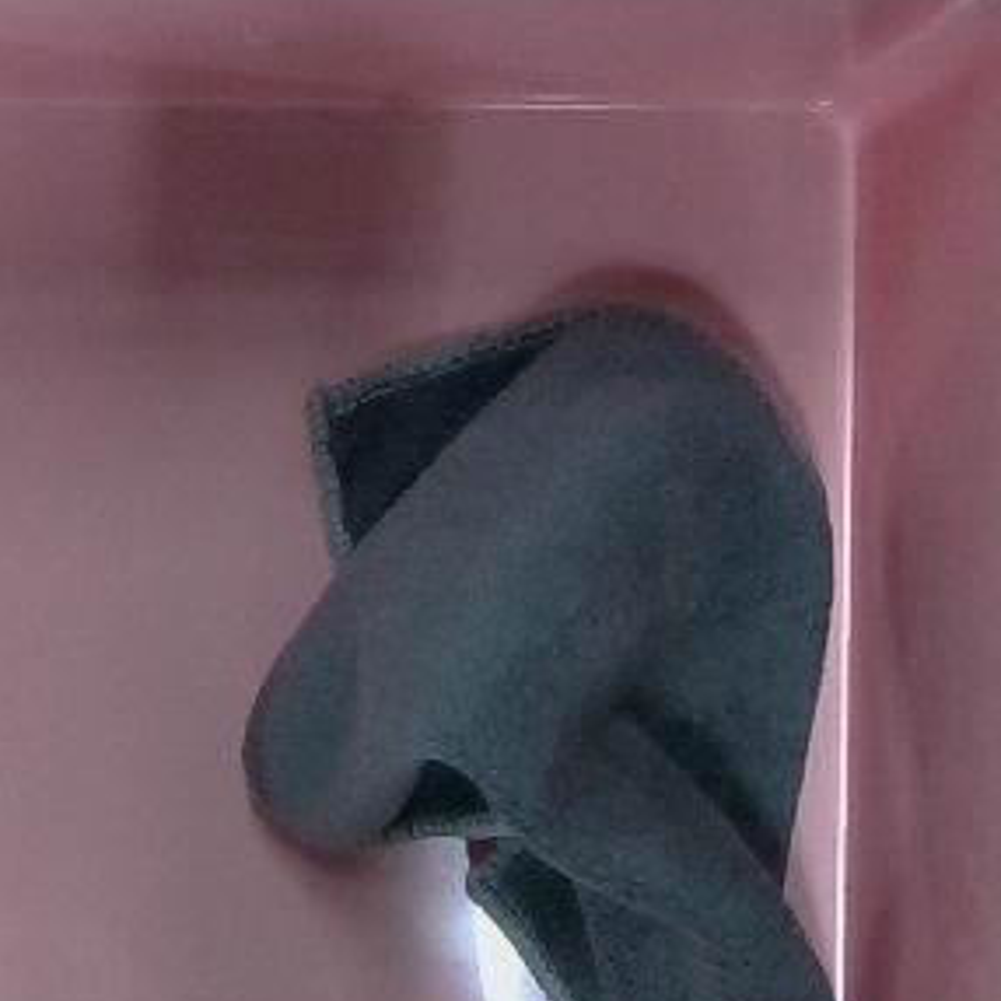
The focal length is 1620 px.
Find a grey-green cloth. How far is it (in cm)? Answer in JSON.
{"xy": [554, 659], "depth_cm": 28.4}
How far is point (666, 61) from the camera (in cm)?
31.4
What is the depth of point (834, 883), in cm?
35.2
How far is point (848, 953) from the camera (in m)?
0.351
